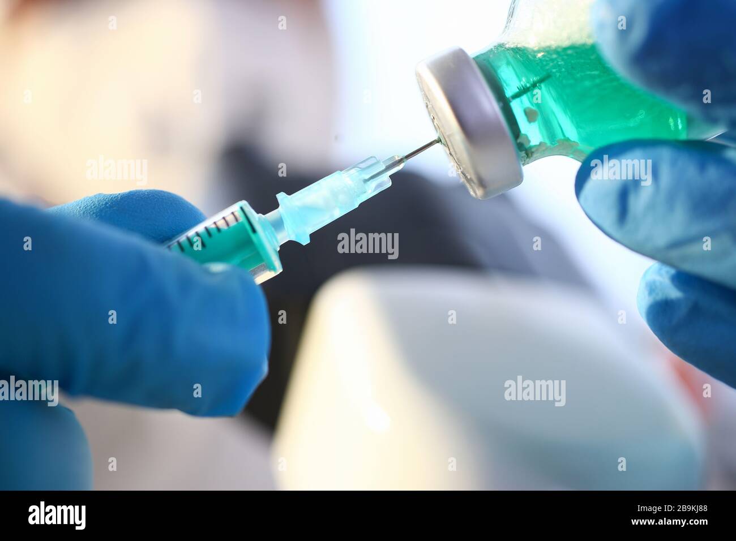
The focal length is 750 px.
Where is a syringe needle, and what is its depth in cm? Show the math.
Position in the image: (400, 160)
Opposite edges: (367, 179), (439, 138)
Size in pixels = √((439 − 367)² + (179 − 138)²) = 83 px
Physical size ≈ 1.2 cm
Depth = focal length × physical size ÷ size in pixels = 750 × 1.2 ÷ 83 = 10.8 cm
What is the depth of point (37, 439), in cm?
9.6
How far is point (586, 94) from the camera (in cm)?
10.1
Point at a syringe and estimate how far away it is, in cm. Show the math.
Position in the image: (287, 218)
Opposite edges: (170, 249), (437, 141)
Size in pixels = √((437 − 170)² + (249 − 141)²) = 288 px
Physical size ≈ 4.1 cm
Depth = focal length × physical size ÷ size in pixels = 750 × 4.1 ÷ 288 = 10.7 cm
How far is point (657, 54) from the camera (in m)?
0.092
